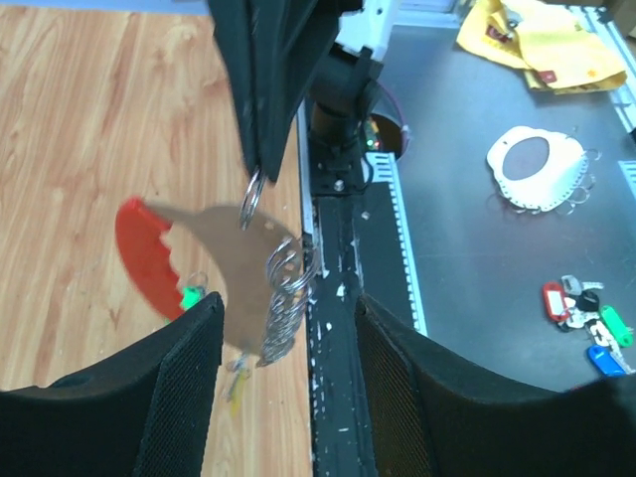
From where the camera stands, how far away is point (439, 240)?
0.541 m

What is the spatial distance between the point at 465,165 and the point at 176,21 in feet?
1.635

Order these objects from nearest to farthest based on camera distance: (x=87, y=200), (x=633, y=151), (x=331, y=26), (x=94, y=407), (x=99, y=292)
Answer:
(x=94, y=407), (x=331, y=26), (x=99, y=292), (x=87, y=200), (x=633, y=151)

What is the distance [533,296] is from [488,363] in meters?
0.108

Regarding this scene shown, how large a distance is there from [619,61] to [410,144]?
1.272 ft

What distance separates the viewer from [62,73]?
0.585 metres

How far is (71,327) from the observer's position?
0.425 meters

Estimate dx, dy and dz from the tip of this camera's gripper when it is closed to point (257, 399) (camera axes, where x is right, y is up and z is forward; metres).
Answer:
(-0.049, -0.140, 0.272)

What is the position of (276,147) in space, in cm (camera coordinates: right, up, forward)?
(-1.3, 2.9, 13.7)

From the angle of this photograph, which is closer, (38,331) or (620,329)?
(38,331)

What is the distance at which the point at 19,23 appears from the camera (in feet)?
2.034

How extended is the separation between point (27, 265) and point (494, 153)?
0.611 m

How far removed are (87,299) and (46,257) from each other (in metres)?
0.073

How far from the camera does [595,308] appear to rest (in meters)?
0.519

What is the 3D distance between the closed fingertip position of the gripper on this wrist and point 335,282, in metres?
0.348

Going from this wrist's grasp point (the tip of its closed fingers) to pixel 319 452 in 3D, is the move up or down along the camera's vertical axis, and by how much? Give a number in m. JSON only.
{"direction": "down", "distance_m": 0.184}

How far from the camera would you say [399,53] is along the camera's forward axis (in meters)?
0.703

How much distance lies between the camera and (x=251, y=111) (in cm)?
13.0

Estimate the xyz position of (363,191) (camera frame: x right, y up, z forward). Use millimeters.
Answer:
(56, 60, 554)

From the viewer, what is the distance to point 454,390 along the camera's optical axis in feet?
0.223

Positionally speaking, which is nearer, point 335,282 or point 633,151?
point 335,282

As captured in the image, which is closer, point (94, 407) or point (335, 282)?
point (94, 407)

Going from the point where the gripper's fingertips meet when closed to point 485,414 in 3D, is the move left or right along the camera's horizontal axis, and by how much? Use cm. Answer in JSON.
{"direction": "right", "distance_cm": 3.0}

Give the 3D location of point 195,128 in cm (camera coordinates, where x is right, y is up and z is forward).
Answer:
(-16.7, 14.8, 57.1)

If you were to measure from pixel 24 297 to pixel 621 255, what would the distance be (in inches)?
28.08

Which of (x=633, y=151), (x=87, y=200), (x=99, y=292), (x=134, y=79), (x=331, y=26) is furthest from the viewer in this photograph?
(x=633, y=151)

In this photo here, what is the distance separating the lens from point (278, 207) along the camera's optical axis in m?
0.531
